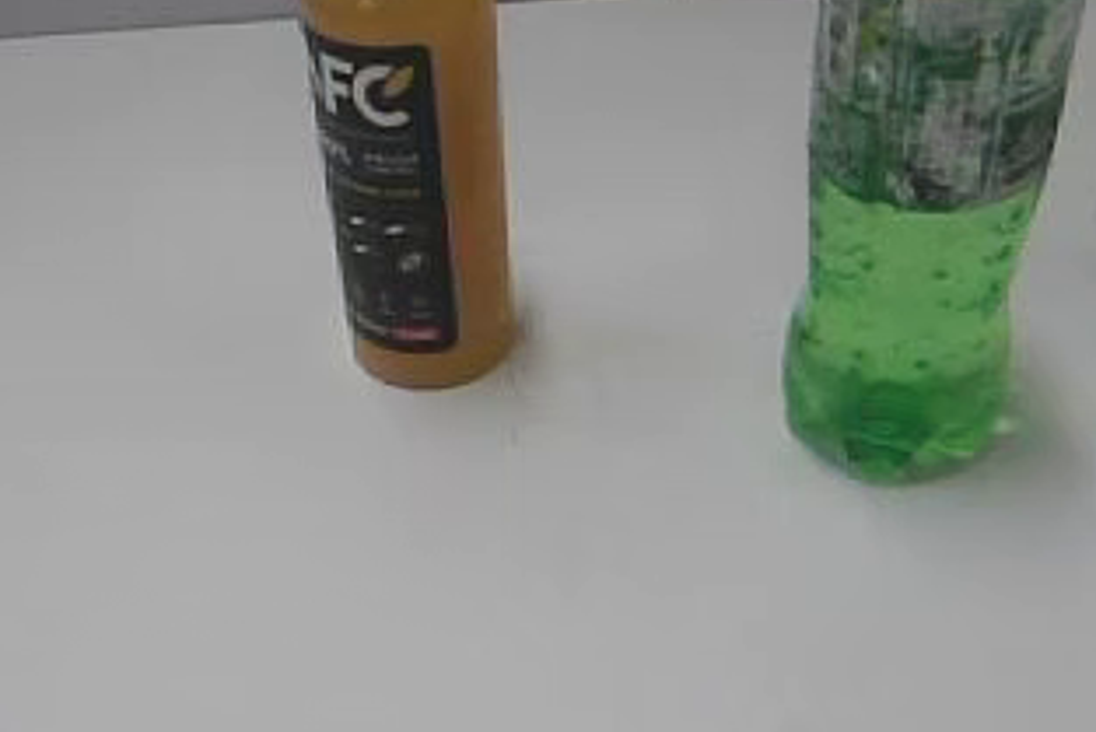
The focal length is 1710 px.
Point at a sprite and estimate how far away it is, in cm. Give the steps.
Position in the image: (933, 131)
Edge pixels: (809, 113), (1056, 138)
Size in the image = √((1056 - 809)² + (138 - 113)²) = 248 px
Real size ≈ 5.8 cm
Distance = focal length · real size / size in the image = 1710 · 5.8 / 248 = 40.0 cm
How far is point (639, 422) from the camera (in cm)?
51.0
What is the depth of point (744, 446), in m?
0.500
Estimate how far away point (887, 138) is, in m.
0.404
